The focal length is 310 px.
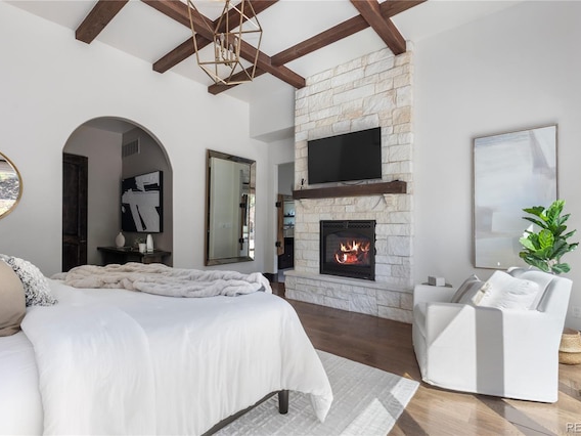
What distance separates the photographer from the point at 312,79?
464cm

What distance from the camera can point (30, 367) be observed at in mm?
994

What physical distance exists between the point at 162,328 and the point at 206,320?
0.62 ft

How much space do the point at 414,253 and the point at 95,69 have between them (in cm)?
436

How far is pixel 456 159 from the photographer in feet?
11.3

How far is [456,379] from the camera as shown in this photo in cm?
201

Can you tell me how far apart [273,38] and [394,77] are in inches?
60.4

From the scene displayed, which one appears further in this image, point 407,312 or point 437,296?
point 407,312

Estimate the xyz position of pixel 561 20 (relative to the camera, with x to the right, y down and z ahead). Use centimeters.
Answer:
(256, -186, 281)

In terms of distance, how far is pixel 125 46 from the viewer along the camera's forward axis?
3.87m

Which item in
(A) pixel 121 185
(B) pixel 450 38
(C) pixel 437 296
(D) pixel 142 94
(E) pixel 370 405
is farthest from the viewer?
(A) pixel 121 185

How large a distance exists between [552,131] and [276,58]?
3178 mm

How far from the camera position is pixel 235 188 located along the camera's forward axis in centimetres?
541

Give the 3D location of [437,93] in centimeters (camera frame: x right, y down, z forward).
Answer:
(174, -147, 360)

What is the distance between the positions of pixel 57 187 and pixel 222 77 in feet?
8.61

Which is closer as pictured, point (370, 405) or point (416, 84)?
point (370, 405)

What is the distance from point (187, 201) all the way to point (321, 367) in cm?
361

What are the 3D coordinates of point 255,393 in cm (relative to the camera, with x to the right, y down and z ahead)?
(-17, 86, 153)

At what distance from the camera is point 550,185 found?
281 cm

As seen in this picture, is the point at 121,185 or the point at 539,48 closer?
the point at 539,48

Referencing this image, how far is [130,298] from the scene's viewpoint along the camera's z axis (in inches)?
69.5

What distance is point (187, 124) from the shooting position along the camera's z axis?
4696 mm

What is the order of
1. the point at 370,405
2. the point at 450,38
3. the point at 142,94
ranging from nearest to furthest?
the point at 370,405 → the point at 450,38 → the point at 142,94
